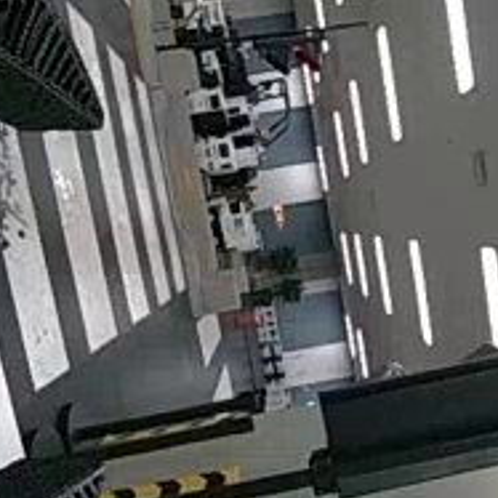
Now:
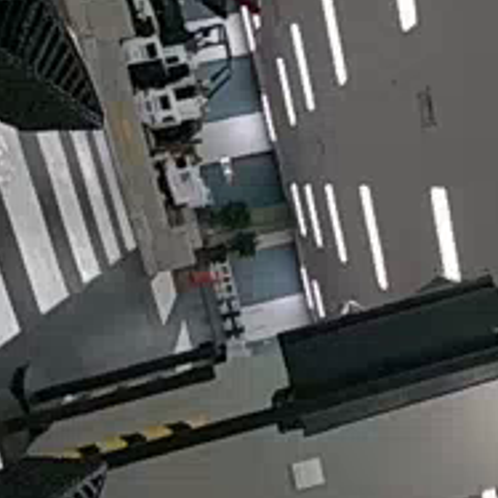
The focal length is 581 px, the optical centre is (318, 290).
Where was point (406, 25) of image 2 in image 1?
[463, 88]
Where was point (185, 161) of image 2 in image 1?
[239, 206]
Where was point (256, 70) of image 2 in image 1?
[313, 122]
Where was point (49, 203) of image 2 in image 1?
[107, 246]
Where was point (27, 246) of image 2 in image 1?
[84, 287]
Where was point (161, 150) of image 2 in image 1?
[216, 195]
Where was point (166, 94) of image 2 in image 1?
[225, 142]
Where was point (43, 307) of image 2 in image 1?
[93, 346]
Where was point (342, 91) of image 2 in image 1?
[396, 147]
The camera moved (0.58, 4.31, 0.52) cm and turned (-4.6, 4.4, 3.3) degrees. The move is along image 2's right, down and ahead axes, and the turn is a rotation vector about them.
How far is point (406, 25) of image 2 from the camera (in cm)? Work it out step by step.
Match in image 1: (463, 88)
Lens distortion: small
Corrected for the turn = (463, 88) rotated by (4.6, -4.4, -3.3) degrees = (407, 31)
Disparity in y = 31 - 25 = 6 px, too small to triangulate
Depth ≈ 425.6 cm
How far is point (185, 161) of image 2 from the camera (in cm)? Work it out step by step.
Match in image 1: (239, 206)
Lens distortion: small
Corrected for the turn = (239, 206) rotated by (4.6, -4.4, -3.3) degrees = (185, 162)
Disparity in y = 162 - 161 = 1 px, too small to triangulate
Depth ≈ 921.0 cm
